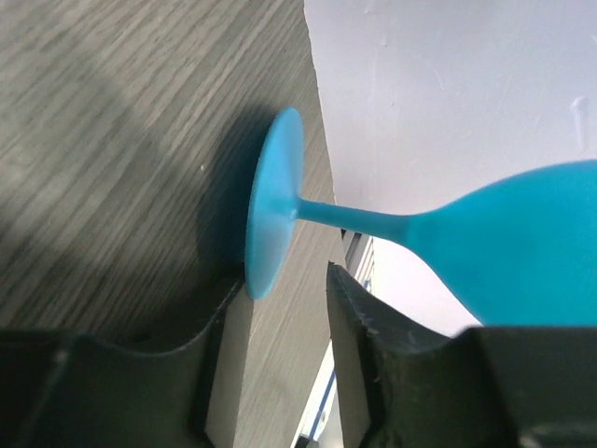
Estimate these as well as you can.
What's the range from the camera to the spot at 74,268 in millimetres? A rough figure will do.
78
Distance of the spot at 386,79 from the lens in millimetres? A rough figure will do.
235
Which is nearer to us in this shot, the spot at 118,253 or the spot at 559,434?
spot at 559,434
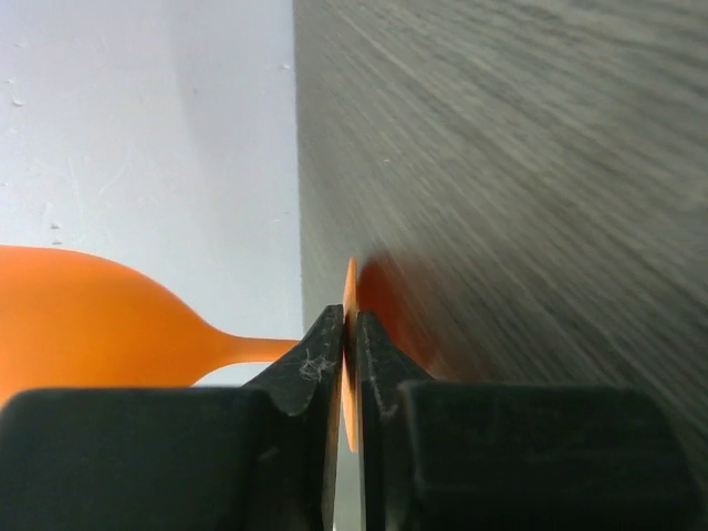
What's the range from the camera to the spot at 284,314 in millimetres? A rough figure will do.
454
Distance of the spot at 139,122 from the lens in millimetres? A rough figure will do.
280
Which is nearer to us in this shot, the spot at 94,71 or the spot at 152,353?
spot at 152,353
